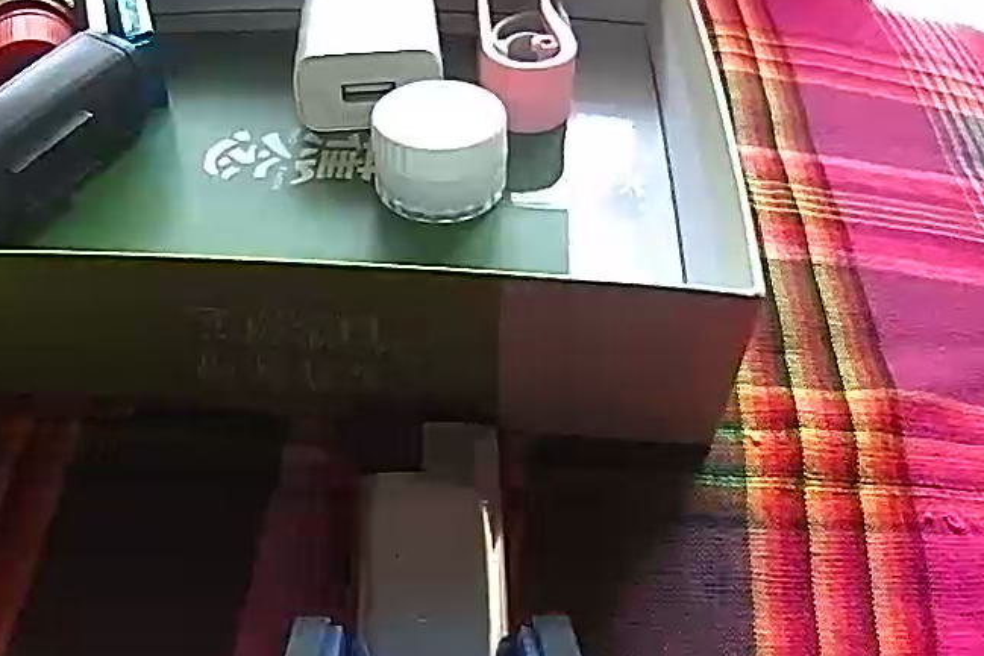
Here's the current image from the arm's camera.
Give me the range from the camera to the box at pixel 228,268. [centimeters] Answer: Around 12.9 centimeters.
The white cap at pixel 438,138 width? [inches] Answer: I'd put it at 1.0 inches.
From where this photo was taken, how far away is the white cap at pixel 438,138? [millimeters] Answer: About 173 millimeters from the camera.
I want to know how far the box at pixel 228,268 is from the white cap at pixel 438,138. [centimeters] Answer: About 6.2 centimeters.
